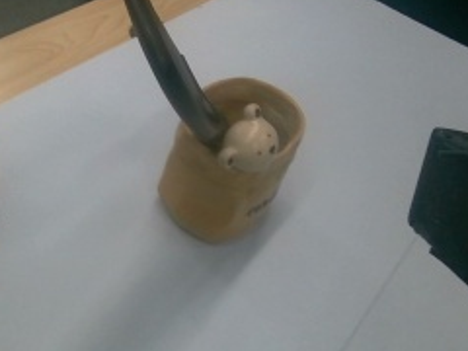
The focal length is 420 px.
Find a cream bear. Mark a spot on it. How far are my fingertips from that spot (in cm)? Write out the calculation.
Where the fingertips would meet: at (192, 163), depth ≈ 10.8 cm
Cream bear: at (250, 143), depth ≈ 20.7 cm
Forward = object depth - fingertip depth = 20.7 - 10.8 = 9.9 cm
Right of the fingertips ≈ 3.3 cm
Down from the fingertips ≈ -1.4 cm
Straight-line distance = √(forward² + right² + down²) = √(9.9² + 3.3² + (-1.4)²) = 10.5 cm
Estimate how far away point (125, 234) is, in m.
0.28
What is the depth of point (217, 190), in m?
0.24
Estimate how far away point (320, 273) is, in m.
0.28
